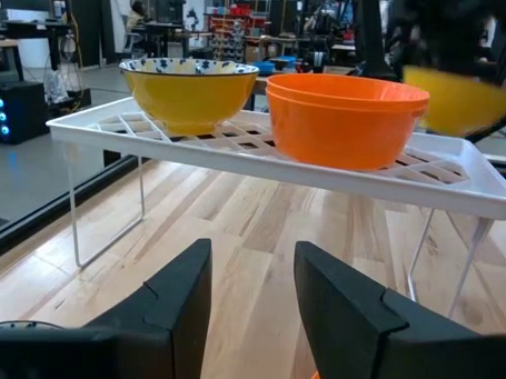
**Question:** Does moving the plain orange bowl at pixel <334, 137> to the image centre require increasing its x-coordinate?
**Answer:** no

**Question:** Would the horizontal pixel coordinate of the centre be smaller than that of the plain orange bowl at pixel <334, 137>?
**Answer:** yes

